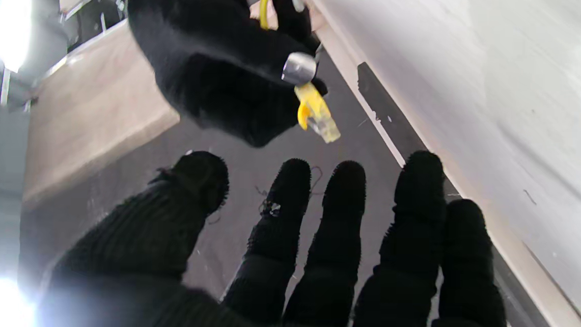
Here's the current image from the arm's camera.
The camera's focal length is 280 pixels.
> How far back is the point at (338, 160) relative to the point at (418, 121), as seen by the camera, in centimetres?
That's about 9.7 centimeters.
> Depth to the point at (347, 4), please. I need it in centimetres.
Estimated at 47.4 centimeters.
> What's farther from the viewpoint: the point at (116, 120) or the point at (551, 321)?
My answer is the point at (116, 120).
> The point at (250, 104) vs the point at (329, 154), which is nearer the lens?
The point at (250, 104) is closest.
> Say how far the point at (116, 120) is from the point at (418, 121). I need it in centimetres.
Straight line: 87.2 centimeters.
